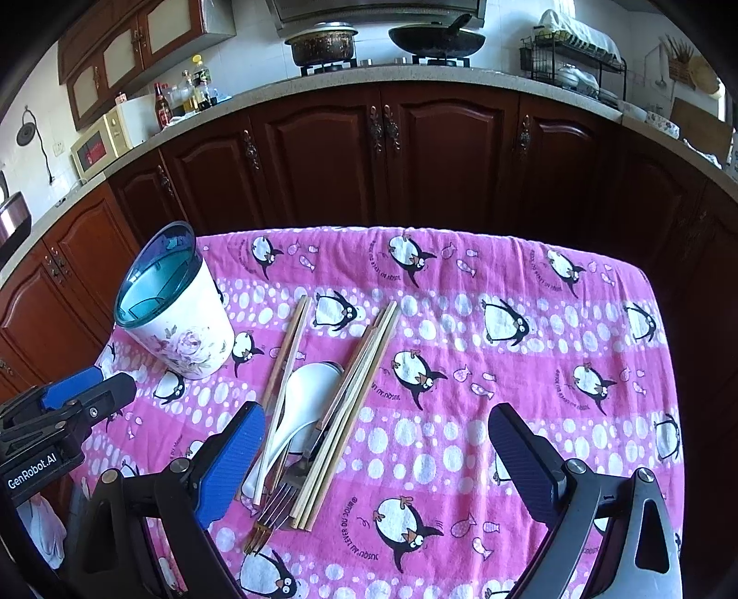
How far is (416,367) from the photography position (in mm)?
268

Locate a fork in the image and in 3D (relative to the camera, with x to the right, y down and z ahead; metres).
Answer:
(275, 512), at (-0.079, 0.150, 0.187)

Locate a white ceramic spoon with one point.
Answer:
[305, 392]

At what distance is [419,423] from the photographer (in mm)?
231

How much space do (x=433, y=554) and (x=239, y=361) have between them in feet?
0.880

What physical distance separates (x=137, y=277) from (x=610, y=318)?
55.3 centimetres

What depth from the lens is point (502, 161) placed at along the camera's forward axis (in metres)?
0.696

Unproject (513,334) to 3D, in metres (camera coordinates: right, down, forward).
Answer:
(0.149, 0.007, 0.275)

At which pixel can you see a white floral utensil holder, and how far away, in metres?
(178, 314), 0.214 metres

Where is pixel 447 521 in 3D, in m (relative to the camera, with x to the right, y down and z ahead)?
(0.057, 0.145, 0.172)

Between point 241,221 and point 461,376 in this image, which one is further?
point 241,221

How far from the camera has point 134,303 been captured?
0.234 metres

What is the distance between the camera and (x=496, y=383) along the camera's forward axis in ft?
0.812

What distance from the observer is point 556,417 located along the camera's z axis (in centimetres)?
21.1

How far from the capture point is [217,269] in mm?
369

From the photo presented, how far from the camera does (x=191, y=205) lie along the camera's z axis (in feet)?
2.840

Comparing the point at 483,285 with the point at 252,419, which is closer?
the point at 252,419

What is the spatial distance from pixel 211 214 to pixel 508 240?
1043 millimetres

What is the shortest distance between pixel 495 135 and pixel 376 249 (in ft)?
2.195

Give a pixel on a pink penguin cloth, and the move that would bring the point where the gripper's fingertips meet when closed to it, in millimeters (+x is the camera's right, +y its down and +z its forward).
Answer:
(508, 369), offset (132, 4, 125)

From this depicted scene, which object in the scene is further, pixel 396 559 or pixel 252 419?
pixel 396 559
